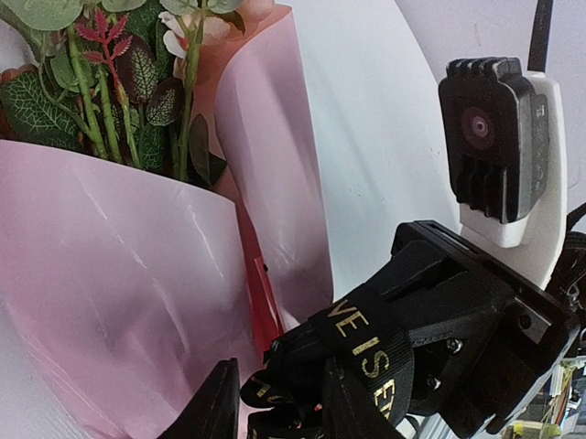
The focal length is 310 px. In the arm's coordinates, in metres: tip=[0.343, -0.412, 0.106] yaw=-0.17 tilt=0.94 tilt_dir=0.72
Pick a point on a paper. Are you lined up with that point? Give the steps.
Paper: pixel (119, 302)
Spot straight below the gripper: (286, 371)
Offset right in the image ≈ -0.047 m
Offset up in the image ≈ 0.021 m
Image right, in the arm's axes = (cos(yaw), sin(yaw)) = (cos(-0.17), sin(-0.17)) = (0.986, -0.169)
Image up, in the arm's axes = (-sin(yaw), cos(yaw)) = (0.169, 0.986)
Move = offset right × image right + offset up × image up = -0.047 × (0.986, -0.169) + 0.021 × (0.169, 0.986) = (-0.043, 0.029) m
Target = tip + move = (0.343, -0.412) + (-0.043, 0.029) = (0.300, -0.383) m
Distance to move = √((-0.043)² + 0.029²) = 0.052 m
Lined up (within 0.02 m)? 0.052 ≥ 0.02, so no
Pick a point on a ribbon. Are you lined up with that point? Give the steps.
Ribbon: pixel (366, 352)
Spot straight below the gripper: (286, 371)
Offset right in the image ≈ 0.013 m
Offset up in the image ≈ 0.007 m
Image right, in the arm's axes = (cos(yaw), sin(yaw)) = (cos(-0.17), sin(-0.17)) = (0.986, -0.169)
Image up, in the arm's axes = (-sin(yaw), cos(yaw)) = (0.169, 0.986)
Move = offset right × image right + offset up × image up = 0.013 × (0.986, -0.169) + 0.007 × (0.169, 0.986) = (0.014, 0.005) m
Target = tip + move = (0.343, -0.412) + (0.014, 0.005) = (0.357, -0.407) m
Distance to move = √(0.014² + 0.005²) = 0.015 m
Lined up (within 0.02 m)? 0.015 < 0.02, so yes
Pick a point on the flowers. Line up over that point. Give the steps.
Flowers: pixel (110, 82)
Spot straight below the gripper: (286, 371)
Offset right in the image ≈ -0.063 m
Offset up in the image ≈ 0.117 m
Image right, in the arm's axes = (cos(yaw), sin(yaw)) = (cos(-0.17), sin(-0.17)) = (0.986, -0.169)
Image up, in the arm's axes = (-sin(yaw), cos(yaw)) = (0.169, 0.986)
Move = offset right × image right + offset up × image up = -0.063 × (0.986, -0.169) + 0.117 × (0.169, 0.986) = (-0.042, 0.126) m
Target = tip + move = (0.343, -0.412) + (-0.042, 0.126) = (0.301, -0.286) m
Distance to move = √((-0.042)² + 0.126²) = 0.133 m
Lined up already (within 0.02 m)? 0.133 ≥ 0.02, so no
